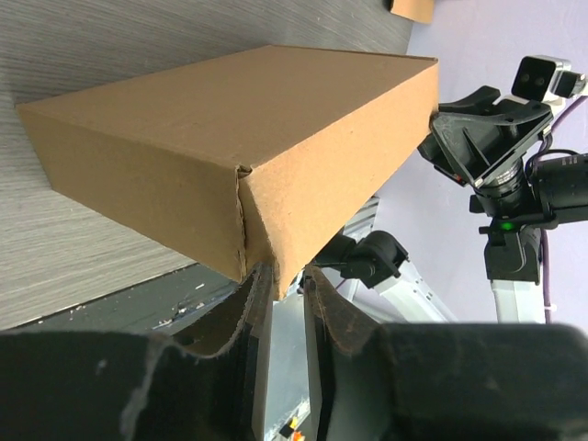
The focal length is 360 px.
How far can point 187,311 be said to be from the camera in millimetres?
415

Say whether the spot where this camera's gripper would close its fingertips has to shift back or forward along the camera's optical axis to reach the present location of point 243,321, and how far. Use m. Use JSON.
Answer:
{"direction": "back", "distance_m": 0.067}

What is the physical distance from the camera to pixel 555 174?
380mm

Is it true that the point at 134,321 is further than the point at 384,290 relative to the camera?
No

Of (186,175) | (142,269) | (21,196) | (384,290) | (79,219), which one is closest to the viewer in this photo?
(186,175)

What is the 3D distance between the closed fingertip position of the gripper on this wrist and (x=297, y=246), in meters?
0.014

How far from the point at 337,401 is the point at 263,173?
0.283 ft

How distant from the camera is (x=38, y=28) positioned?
0.214m

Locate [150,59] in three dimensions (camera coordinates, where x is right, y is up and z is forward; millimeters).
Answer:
(-113, 128, 279)

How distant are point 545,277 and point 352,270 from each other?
0.257 meters

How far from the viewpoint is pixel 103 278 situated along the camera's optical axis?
0.306 metres

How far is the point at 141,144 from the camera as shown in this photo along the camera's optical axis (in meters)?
0.149

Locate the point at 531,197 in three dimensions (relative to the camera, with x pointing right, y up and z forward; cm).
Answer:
(27.2, 2.9, 41.0)

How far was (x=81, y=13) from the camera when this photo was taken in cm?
23.0

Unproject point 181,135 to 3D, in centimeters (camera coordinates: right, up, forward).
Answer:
(-4.8, 3.7, 15.2)

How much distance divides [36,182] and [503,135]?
0.395m

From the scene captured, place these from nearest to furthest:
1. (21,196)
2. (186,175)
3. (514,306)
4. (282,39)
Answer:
(186,175)
(21,196)
(282,39)
(514,306)

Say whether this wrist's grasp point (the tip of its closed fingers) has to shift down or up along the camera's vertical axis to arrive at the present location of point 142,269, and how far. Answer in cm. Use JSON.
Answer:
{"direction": "down", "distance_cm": 2.6}

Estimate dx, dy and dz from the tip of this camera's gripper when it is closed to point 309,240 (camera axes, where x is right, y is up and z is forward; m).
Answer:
(0.010, 0.010, 0.019)

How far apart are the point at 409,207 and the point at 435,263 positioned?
148 mm

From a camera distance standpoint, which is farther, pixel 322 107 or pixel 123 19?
pixel 123 19

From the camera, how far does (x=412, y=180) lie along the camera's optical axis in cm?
85.0

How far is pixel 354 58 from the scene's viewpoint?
30.0 centimetres

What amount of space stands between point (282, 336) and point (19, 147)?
0.531 meters

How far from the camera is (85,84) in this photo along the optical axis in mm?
246

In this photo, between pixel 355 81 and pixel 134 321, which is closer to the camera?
pixel 355 81
